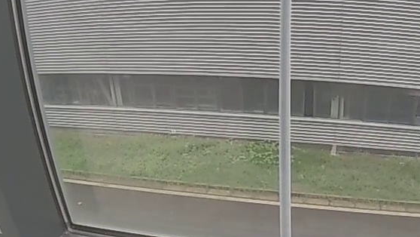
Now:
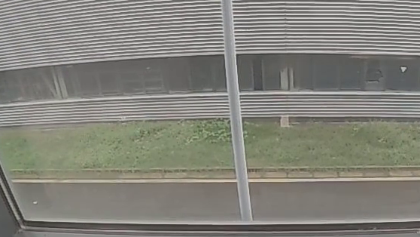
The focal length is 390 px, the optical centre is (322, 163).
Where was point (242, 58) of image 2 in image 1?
[296, 83]
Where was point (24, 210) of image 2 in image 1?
[72, 213]
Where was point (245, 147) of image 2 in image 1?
[291, 171]
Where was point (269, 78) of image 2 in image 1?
[320, 105]
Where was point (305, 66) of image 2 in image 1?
[356, 95]
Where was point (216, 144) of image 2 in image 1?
[262, 166]
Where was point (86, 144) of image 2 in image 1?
[135, 154]
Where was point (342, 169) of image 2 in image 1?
[386, 203]
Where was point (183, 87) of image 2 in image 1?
[235, 106]
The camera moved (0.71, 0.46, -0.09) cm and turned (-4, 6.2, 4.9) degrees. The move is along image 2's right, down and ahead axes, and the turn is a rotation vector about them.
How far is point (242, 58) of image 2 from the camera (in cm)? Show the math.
In image 1: (296, 83)
Lens distortion: small
Corrected for the turn = (296, 83) rotated by (4, -6.2, -4.9) degrees = (244, 57)
Disparity in x = 244 - 242 = 2 px, too small to triangulate
Estimated depth ~ 66.9 cm
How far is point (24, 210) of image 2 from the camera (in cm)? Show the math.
In image 1: (72, 213)
Lens distortion: too large to triangulate
Estimated depth ~ 80.9 cm
